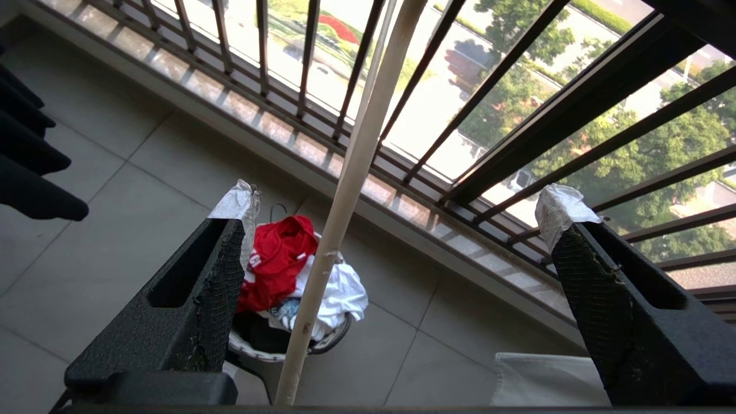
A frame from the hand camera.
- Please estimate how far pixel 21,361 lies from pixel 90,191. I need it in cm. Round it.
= 54
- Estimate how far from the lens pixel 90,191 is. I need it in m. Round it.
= 1.26
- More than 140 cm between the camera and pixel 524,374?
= No.
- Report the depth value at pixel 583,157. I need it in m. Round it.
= 0.76
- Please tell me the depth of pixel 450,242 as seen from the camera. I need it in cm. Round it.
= 118
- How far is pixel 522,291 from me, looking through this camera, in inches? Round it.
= 47
